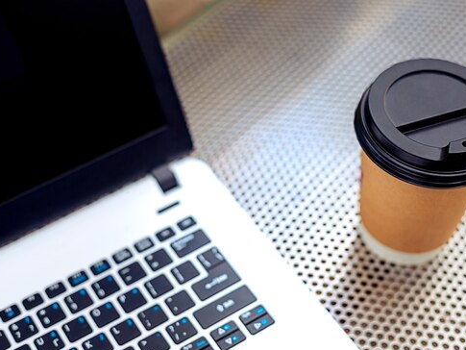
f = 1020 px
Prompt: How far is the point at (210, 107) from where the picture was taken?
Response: 76.3 centimetres.

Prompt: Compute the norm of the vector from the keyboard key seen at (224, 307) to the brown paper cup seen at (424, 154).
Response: 15.4 centimetres.

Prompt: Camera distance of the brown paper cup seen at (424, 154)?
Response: 56.6 centimetres.

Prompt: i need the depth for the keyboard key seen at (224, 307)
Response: 61.9 centimetres.

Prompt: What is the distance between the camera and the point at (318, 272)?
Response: 66.9 centimetres.

